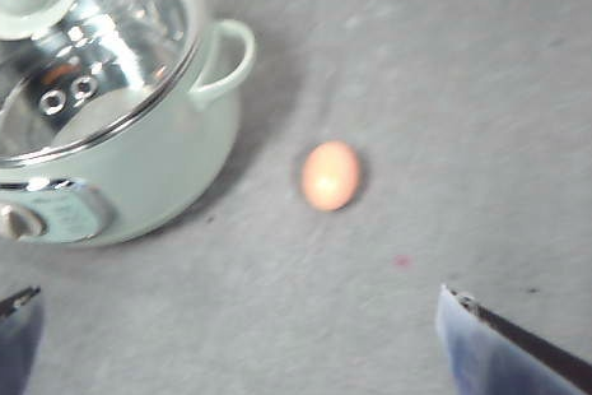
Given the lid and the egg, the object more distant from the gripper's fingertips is the lid.
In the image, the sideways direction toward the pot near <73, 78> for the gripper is left.
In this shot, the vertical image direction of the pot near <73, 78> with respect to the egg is up.
